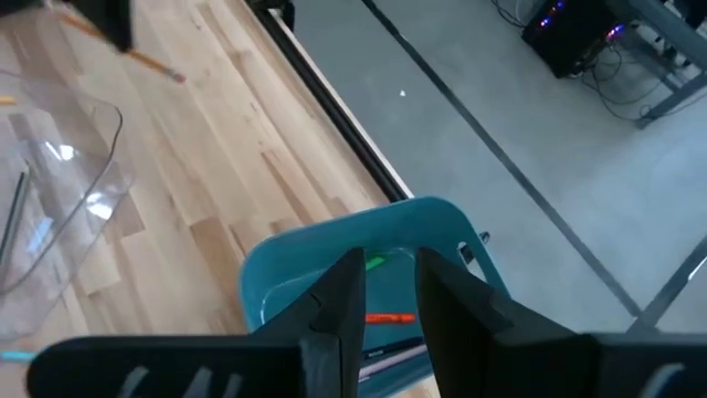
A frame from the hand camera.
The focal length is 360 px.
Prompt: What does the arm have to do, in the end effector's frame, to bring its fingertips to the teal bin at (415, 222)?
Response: right 62 millimetres, down 138 millimetres and forward 336 millimetres

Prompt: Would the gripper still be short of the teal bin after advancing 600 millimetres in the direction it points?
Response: no

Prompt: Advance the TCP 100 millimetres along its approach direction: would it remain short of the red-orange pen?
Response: yes

